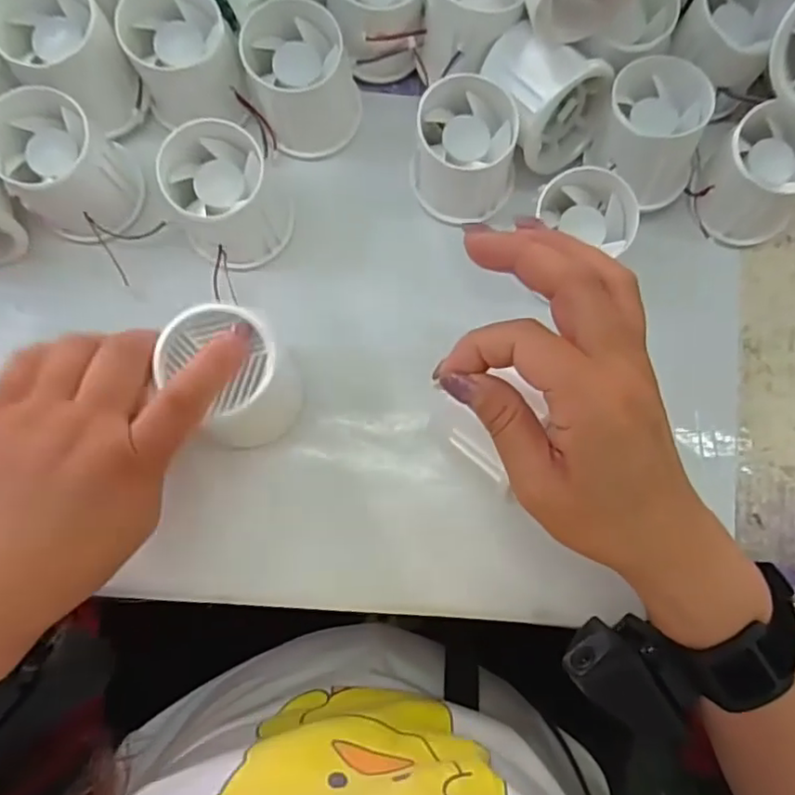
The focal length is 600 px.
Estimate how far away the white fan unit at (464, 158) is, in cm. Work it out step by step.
Edge pixels: (462, 73), (462, 225)
Real span: about 8.1 cm
Apparent span = 225 - 73 = 152 px
Distance from the camera = focal length * real span / apparent span = 600 * 8.1 / 152 = 32.0 cm
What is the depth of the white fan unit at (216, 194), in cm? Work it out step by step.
Edge pixels: (186, 123), (263, 264)
Real span: about 8.4 cm
Apparent span = sqrt((263 - 186)^2 + (264 - 123)^2) = 161 px
Distance from the camera = focal length * real span / apparent span = 600 * 8.4 / 161 = 31.3 cm
